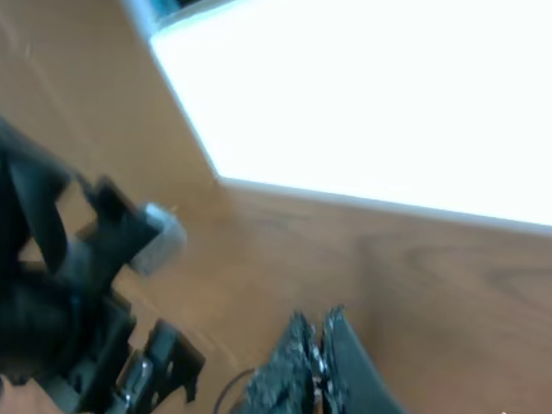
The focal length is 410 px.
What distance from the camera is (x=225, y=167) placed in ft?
3.088

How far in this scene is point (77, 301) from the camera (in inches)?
10.23

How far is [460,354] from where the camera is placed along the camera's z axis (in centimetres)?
41.4

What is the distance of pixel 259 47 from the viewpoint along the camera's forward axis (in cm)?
64.6

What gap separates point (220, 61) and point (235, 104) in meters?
0.081

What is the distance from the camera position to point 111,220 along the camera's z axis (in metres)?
0.282

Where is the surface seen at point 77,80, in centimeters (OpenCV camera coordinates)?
(-38.2, -24.6, 81.5)

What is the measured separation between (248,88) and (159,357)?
550 mm

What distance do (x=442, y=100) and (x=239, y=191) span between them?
1.860 feet

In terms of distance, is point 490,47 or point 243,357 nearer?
point 490,47

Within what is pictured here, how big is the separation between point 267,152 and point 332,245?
0.243m

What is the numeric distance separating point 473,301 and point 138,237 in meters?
0.380

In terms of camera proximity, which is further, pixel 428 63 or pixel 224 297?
pixel 224 297

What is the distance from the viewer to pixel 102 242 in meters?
0.272

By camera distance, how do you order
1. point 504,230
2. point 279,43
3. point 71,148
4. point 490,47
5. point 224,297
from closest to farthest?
point 490,47
point 504,230
point 279,43
point 224,297
point 71,148

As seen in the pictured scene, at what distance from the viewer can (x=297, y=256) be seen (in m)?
0.673

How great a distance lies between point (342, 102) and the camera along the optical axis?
594 mm

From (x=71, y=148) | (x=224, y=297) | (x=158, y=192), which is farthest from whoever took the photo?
(x=158, y=192)

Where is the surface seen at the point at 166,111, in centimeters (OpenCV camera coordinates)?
(-24.4, -21.4, 93.5)

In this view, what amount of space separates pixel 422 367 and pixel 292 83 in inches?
17.50

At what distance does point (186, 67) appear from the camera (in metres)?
0.817

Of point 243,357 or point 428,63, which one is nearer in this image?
point 428,63

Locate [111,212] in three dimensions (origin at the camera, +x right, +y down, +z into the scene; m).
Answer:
(-0.110, 0.004, 0.284)
